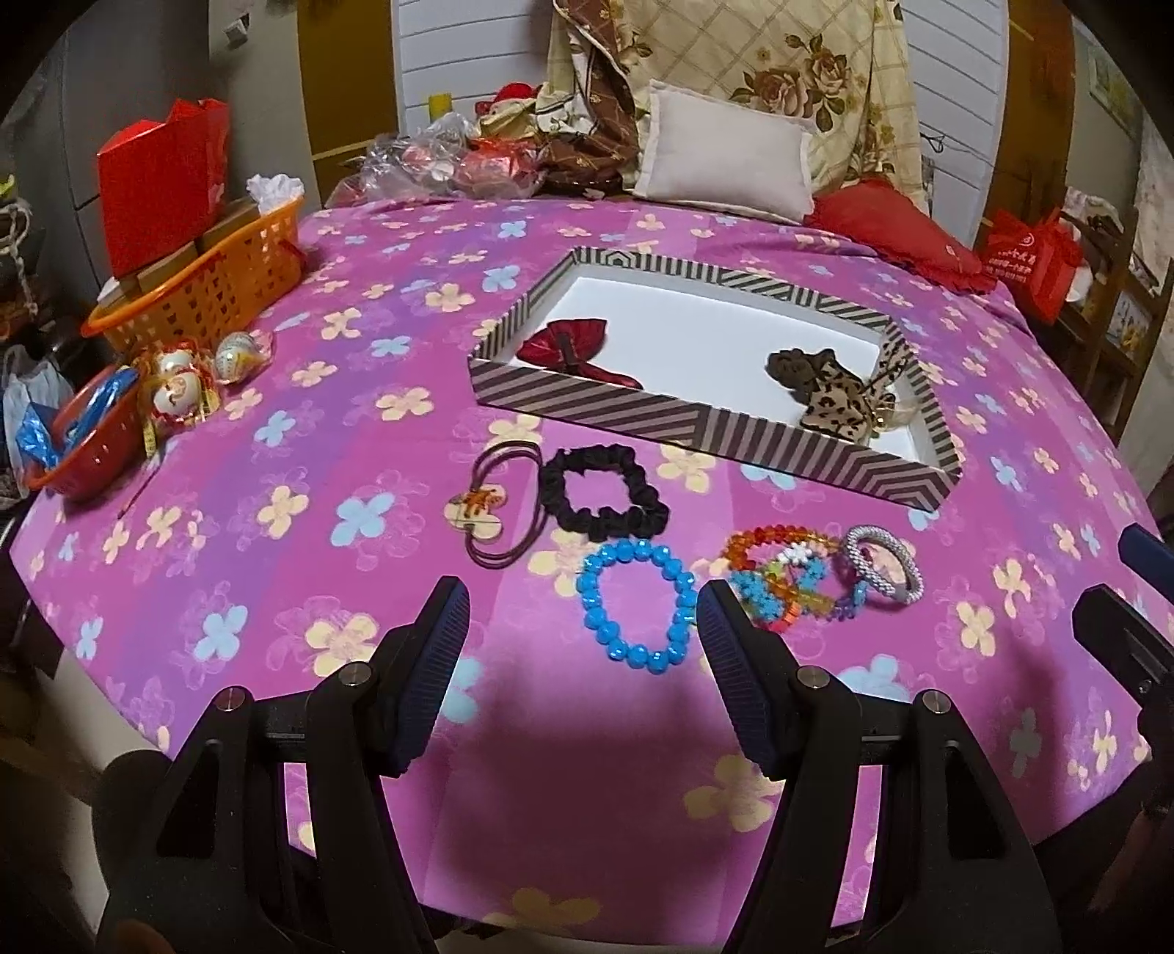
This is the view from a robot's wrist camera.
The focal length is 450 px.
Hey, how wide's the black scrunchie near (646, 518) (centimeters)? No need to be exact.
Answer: It measures about 6cm.
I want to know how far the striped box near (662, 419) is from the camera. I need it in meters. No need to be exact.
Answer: Estimated at 0.26m.
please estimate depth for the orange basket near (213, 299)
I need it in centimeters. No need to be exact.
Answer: Estimated at 34cm.
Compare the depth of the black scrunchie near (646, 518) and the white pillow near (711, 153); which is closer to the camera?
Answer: Looks like the black scrunchie.
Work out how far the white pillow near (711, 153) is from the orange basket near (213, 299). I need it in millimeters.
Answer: approx 968mm
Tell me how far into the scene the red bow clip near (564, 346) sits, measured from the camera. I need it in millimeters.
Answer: The red bow clip near (564, 346) sits about 311mm away.
